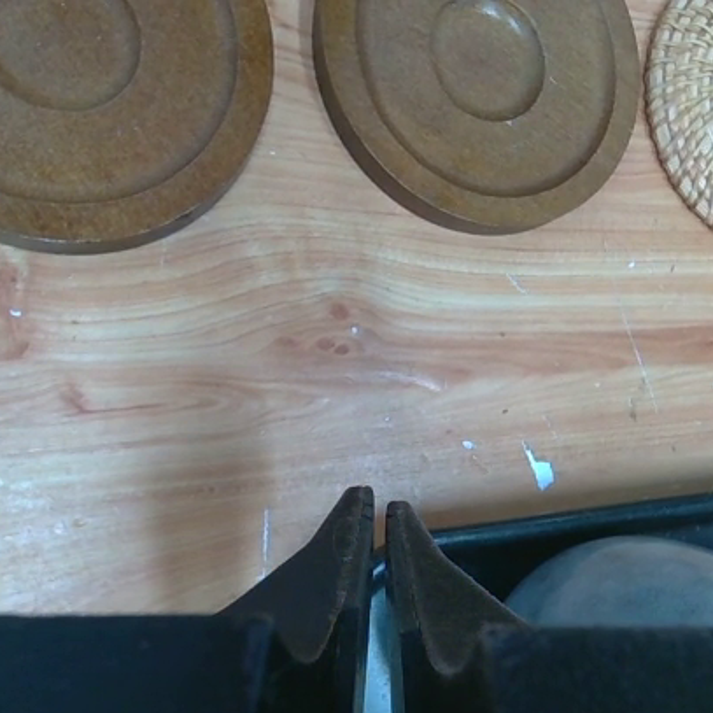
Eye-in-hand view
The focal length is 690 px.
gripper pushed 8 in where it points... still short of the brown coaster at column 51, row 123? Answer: nope
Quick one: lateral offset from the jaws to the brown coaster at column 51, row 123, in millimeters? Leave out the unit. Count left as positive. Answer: 84
